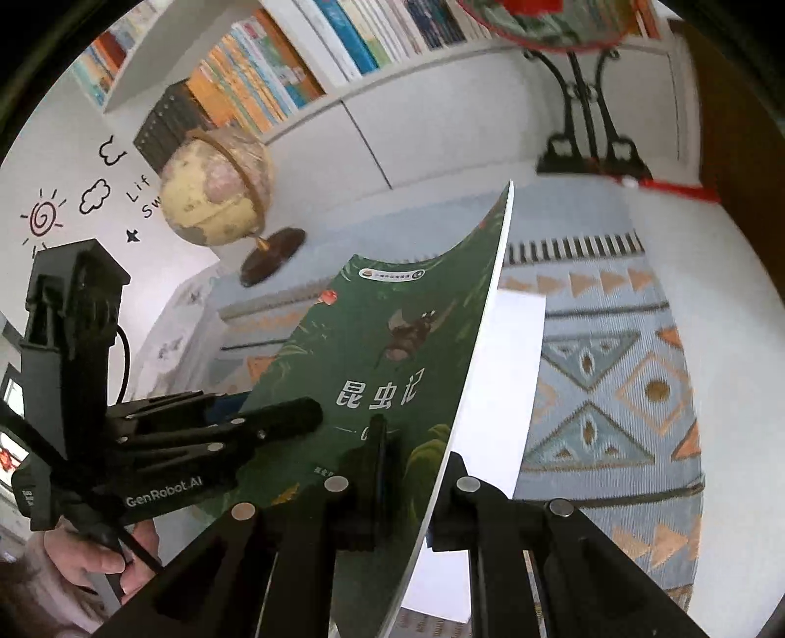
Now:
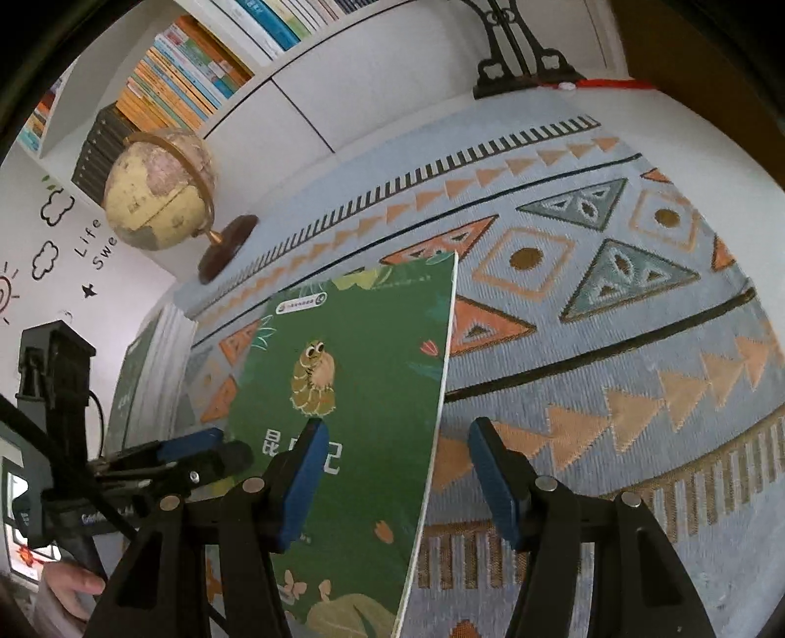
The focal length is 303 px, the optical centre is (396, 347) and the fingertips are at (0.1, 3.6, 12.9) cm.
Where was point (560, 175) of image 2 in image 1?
[578, 313]
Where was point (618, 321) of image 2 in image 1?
[558, 483]
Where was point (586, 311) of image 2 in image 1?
[536, 467]
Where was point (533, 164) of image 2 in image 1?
[561, 288]
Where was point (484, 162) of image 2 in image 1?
[517, 270]
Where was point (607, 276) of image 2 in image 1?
[570, 440]
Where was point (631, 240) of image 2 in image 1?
[610, 408]
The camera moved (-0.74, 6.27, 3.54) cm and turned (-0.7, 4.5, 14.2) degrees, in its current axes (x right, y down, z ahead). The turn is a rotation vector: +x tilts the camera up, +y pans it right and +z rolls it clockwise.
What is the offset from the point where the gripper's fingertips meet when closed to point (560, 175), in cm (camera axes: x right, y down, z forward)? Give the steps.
Match in image 1: (578, 313)
Lens distortion: too large to triangulate
Estimated depth: about 16.3 cm
Right of the camera: about 11.4 cm
Down from the camera: about -12.0 cm
From the fingertips = (right, down, depth) - fingertips = (11.4, -12.0, 16.3) - (0.1, 3.6, 12.9) = (11.3, -15.6, 3.4) cm
Between the fingers? no
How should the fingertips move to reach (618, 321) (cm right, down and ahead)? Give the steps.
Match in image 1: (558, 483)
Lens distortion: too large to triangulate
Estimated depth: about 11.1 cm
Right of the camera: about 10.2 cm
Down from the camera: about -1.2 cm
From the fingertips = (right, down, depth) - fingertips = (10.2, -1.2, 11.1) - (0.1, 3.6, 12.9) = (10.1, -4.8, -1.8) cm
Between the fingers? no
